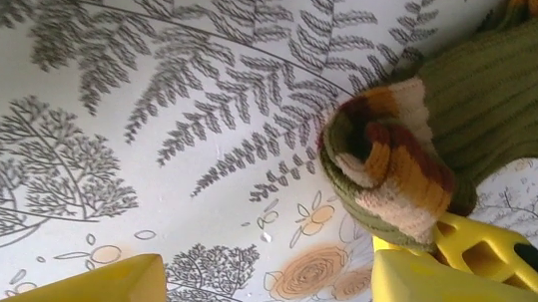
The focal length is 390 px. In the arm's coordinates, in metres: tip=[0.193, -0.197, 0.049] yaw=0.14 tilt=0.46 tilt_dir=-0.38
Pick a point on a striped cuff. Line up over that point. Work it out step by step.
Striped cuff: at (389, 169)
Spot straight below the gripper: (218, 170)
Error right in the picture: about 0.037 m
Error up in the picture: about 0.014 m
Picture right, in the arm's axes = (cos(yaw), sin(yaw)) = (cos(0.14), sin(0.14)) = (0.990, 0.140)
Picture up, in the arm's axes = (-sin(yaw), cos(yaw)) = (-0.140, 0.990)
Move = error right * picture right + error up * picture up = 0.037 * (0.990, 0.140) + 0.014 * (-0.140, 0.990) = (0.035, 0.019) m
Goal = tip + move = (0.193, -0.197) + (0.035, 0.019) = (0.228, -0.178) m
Distance to move = sqrt(0.035^2 + 0.019^2) = 0.040 m
Lined up already (within 0.02 m)? 0.040 >= 0.02, so no
